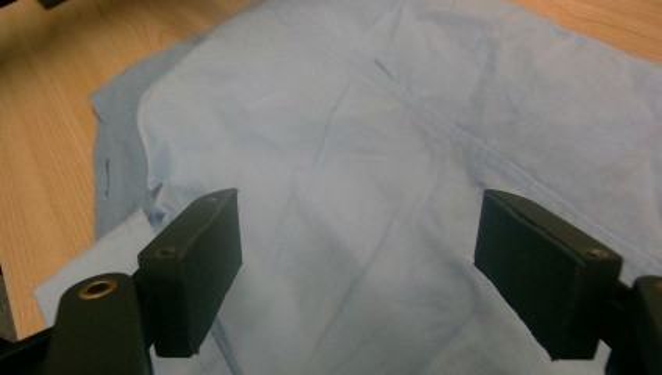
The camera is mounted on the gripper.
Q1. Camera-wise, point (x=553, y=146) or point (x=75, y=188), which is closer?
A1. Point (x=553, y=146).

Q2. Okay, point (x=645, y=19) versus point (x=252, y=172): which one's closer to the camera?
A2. Point (x=252, y=172).

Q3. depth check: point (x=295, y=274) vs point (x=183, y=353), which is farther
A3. Point (x=295, y=274).

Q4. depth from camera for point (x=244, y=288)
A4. 12.8 cm.

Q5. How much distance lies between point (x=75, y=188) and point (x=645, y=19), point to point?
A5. 30.6 cm.

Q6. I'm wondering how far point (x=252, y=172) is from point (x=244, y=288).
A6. 5.1 cm.

